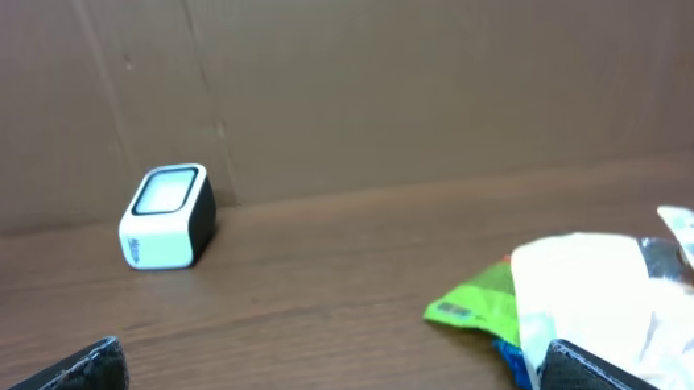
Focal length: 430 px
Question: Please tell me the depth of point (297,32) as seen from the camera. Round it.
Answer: From the lens, point (297,32) is about 0.55 metres away.

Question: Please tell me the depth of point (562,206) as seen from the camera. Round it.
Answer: From the lens, point (562,206) is about 0.52 metres away.

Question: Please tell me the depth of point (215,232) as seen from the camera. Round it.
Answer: From the lens, point (215,232) is about 0.58 metres away.

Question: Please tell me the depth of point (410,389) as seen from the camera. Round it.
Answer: From the lens, point (410,389) is about 0.31 metres away.

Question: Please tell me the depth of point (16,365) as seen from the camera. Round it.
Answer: From the lens, point (16,365) is about 0.38 metres away.

